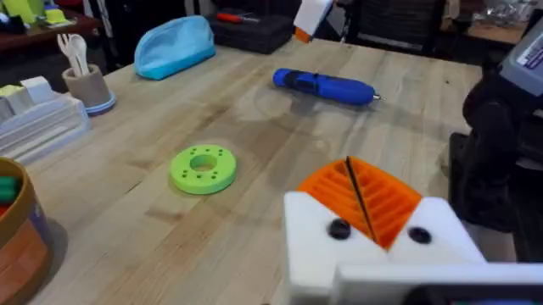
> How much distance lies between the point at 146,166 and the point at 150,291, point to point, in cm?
Approximately 19.3 centimetres
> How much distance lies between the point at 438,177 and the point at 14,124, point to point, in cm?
Approximately 60.1 centimetres
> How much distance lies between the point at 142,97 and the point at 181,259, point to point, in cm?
Approximately 39.0 centimetres
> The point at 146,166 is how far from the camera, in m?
Approximately 0.439 metres
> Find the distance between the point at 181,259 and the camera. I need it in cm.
Approximately 32.3 centimetres
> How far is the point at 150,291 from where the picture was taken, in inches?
Approximately 11.6 inches
